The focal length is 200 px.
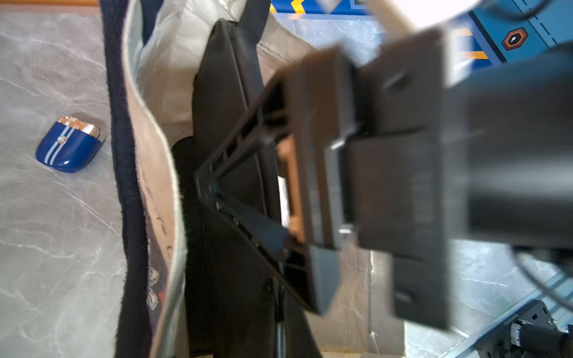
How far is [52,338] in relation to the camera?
23.2 centimetres

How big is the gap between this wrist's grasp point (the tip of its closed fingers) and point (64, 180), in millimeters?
359

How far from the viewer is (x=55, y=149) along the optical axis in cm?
26.4

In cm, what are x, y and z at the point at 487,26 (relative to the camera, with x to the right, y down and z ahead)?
(58.8, -39.7, 56.8)

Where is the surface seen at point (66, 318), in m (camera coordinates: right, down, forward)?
(-0.257, 0.160, 0.239)

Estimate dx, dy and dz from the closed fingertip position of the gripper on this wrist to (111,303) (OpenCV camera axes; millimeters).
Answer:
(-214, 101, 158)

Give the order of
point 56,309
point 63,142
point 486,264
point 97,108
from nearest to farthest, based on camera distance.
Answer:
point 56,309
point 63,142
point 97,108
point 486,264

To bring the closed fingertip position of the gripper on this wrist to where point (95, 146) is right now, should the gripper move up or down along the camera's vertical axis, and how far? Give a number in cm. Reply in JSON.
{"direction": "up", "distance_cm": 9.1}

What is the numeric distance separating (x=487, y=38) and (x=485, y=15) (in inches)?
2.31

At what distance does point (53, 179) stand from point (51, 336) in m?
0.184

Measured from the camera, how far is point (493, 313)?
0.387 m

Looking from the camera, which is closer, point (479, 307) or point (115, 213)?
point (115, 213)

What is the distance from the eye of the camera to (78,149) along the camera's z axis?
0.274 m

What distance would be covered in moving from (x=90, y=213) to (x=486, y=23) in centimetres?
100.7

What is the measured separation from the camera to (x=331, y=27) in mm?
528

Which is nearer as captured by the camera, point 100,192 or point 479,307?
point 100,192

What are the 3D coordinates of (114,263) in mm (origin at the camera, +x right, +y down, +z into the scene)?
(-222, 109, 266)

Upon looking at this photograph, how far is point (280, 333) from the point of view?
0.068 metres

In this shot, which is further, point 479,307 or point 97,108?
point 479,307

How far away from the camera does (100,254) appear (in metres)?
0.266

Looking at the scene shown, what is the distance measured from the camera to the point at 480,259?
41.7 centimetres

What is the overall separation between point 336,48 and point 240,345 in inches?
7.02

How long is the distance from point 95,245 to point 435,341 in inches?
21.29

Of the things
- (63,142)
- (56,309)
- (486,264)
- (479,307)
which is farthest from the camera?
(486,264)

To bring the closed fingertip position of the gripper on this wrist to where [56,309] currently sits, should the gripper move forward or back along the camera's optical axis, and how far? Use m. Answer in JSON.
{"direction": "forward", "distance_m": 0.145}

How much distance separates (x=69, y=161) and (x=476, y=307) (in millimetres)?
714

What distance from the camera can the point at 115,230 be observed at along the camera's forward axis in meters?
0.278
